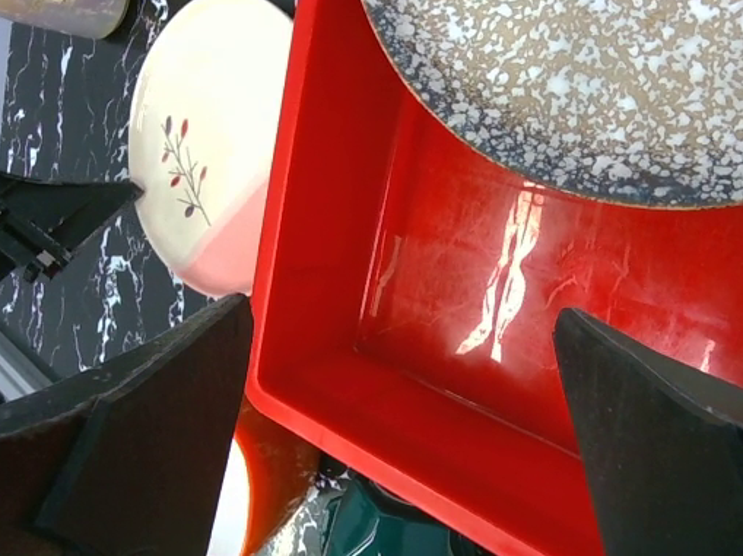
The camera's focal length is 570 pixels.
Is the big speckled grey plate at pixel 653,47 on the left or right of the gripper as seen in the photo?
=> right
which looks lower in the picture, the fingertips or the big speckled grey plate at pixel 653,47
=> the fingertips
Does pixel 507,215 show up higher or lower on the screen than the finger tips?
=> higher
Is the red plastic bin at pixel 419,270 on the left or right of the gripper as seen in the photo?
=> right
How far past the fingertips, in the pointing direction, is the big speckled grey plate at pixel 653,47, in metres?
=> roughly 0.123 metres
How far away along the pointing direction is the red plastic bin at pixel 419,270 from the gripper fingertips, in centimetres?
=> roughly 11.7 centimetres
